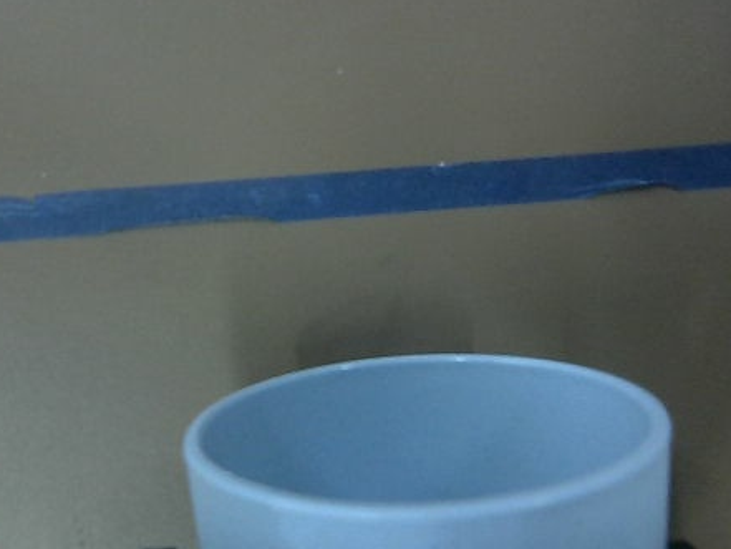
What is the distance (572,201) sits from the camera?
0.571 feet

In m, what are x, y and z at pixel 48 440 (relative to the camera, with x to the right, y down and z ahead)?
(-0.070, 0.037, 0.169)

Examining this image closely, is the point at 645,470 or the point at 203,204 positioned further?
the point at 203,204

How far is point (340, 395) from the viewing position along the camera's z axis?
160 millimetres

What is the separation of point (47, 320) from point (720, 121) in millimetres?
157

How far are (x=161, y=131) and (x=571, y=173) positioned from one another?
9.1 centimetres

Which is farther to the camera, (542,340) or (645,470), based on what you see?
(542,340)

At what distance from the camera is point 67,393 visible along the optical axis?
169 millimetres

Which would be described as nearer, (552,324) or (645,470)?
(645,470)

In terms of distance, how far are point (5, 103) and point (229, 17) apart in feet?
0.171

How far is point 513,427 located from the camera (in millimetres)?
158

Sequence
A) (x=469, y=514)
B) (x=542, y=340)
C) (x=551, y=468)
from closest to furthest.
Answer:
(x=469, y=514) < (x=551, y=468) < (x=542, y=340)

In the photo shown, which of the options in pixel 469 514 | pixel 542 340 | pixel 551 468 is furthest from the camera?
pixel 542 340

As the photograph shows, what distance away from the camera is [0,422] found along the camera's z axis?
168mm

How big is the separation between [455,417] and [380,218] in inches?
1.83

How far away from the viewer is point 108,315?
0.169m

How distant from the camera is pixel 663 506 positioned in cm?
13.4

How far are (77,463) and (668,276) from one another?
0.139 meters

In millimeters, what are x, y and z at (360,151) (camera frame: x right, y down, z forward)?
(-1, -27, 171)

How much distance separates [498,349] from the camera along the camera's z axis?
174mm

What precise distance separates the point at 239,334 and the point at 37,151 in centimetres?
5.9

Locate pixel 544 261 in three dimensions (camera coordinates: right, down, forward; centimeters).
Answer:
(4.0, -0.3, 17.4)

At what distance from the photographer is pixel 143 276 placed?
0.169 meters
